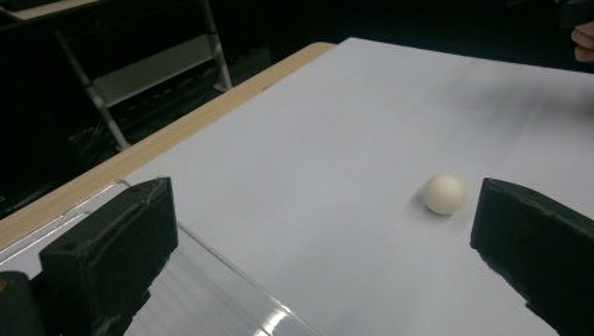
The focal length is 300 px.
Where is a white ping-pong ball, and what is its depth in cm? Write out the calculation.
Position in the image: (444, 191)
Opposite edges: (435, 212), (453, 177)
Apparent size = √((453 − 435)² + (212 − 177)²) = 39 px
Real size ≈ 3.8 cm
Depth = focal length × real size ÷ apparent size = 300 × 3.8 ÷ 39 = 29.2 cm
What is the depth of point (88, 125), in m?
1.504
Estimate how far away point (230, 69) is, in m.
2.358
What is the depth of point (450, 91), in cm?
48.5
